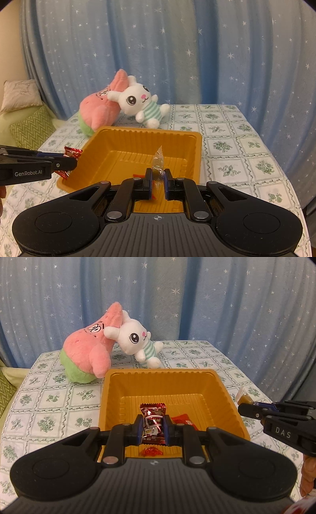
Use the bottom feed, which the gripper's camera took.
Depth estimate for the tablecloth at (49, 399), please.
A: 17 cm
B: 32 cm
B
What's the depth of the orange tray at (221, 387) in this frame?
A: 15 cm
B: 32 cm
B
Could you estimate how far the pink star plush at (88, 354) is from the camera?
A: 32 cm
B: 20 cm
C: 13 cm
A
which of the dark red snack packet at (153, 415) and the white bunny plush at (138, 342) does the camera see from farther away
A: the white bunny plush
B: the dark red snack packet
A
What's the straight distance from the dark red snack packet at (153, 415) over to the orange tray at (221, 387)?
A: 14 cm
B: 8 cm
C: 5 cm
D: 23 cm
D
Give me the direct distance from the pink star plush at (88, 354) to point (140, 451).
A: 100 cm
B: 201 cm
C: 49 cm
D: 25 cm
D
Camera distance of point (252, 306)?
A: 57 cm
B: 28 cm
A
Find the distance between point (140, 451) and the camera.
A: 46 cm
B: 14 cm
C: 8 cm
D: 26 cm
D
